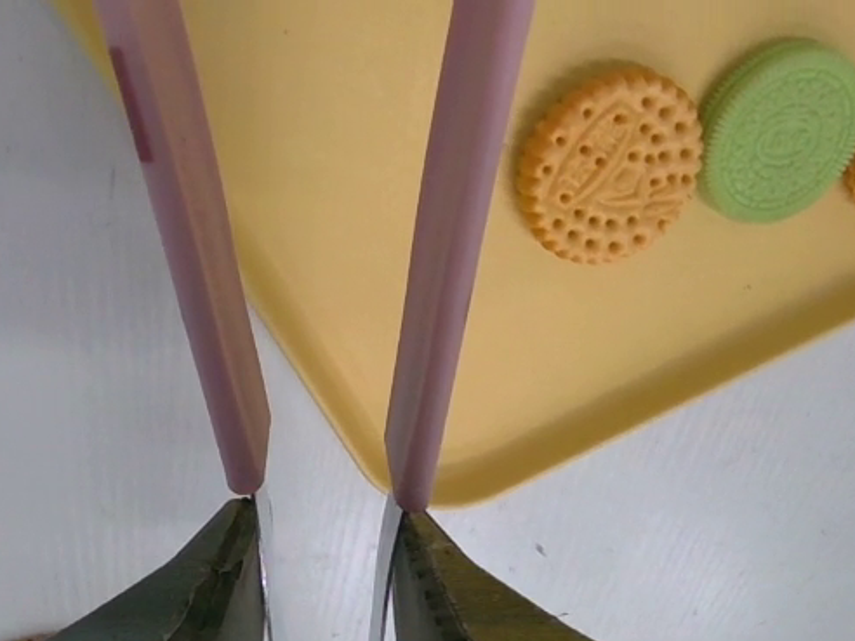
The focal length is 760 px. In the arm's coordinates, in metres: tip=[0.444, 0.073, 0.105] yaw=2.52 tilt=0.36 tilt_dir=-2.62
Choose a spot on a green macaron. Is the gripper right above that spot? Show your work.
Green macaron: at (786, 108)
Spot straight below the gripper: (296, 355)
Gap right in the image ~ 0.128 m
Gap up in the image ~ 0.062 m
Image right, in the arm's axes = (cos(yaw), sin(yaw)) = (cos(2.52), sin(2.52)) = (-0.813, 0.582)
Image up, in the arm's axes = (-sin(yaw), cos(yaw)) = (-0.582, -0.813)
Move = gap right * image right + gap up * image up = 0.128 * (-0.813, 0.582) + 0.062 * (-0.582, -0.813) = (-0.140, 0.024) m
New position = tip + move = (0.444, 0.073) + (-0.140, 0.024) = (0.304, 0.097) m
Distance to move = sqrt((-0.140)**2 + 0.024**2) = 0.142 m
Lined up (within 0.02 m)? 0.142 >= 0.02, so no
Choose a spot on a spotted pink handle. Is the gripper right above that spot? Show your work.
Spotted pink handle: at (412, 391)
Spot straight below the gripper: (296, 355)
Gap right in the image ~ 0.013 m
Gap up in the image ~ 0.032 m (measured in the arm's xy plane; from this camera angle, the point appears below the landing spot)
Image right, in the arm's axes = (cos(yaw), sin(yaw)) = (cos(2.52), sin(2.52)) = (-0.813, 0.582)
Image up, in the arm's axes = (-sin(yaw), cos(yaw)) = (-0.582, -0.813)
Move = gap right * image right + gap up * image up = 0.013 * (-0.813, 0.582) + 0.032 * (-0.582, -0.813) = (-0.029, -0.018) m
New position = tip + move = (0.444, 0.073) + (-0.029, -0.018) = (0.415, 0.055) m
Distance to move = sqrt((-0.029)**2 + (-0.018)**2) = 0.034 m
Lined up (within 0.02 m)? 0.034 >= 0.02, so no
